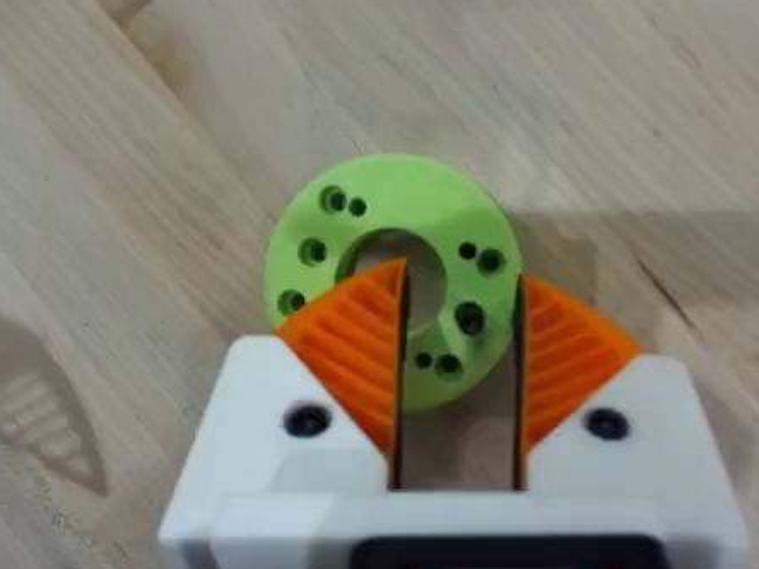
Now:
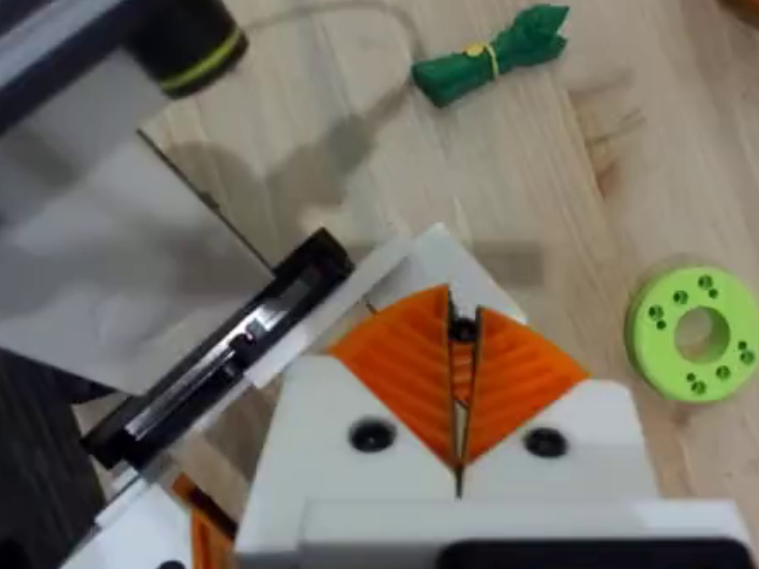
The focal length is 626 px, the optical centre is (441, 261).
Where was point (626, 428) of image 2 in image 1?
on the gripper
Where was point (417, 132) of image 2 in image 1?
out of view
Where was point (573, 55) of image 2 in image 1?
out of view
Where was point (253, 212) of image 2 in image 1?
out of view
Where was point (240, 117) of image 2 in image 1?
out of view
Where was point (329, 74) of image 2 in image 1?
out of view
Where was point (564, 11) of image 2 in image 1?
out of view
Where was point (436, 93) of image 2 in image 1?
out of view
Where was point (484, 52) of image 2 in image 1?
out of view
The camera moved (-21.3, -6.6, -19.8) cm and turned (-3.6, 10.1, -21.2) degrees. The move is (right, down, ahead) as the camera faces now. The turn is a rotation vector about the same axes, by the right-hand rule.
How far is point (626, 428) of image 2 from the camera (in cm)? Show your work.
In image 1: it moves with the camera, so can't triangulate
Depth by eye: about 13.9 cm
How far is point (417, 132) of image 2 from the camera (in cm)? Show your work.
In image 1: out of view, so can't triangulate
Depth by eye: about 40.4 cm
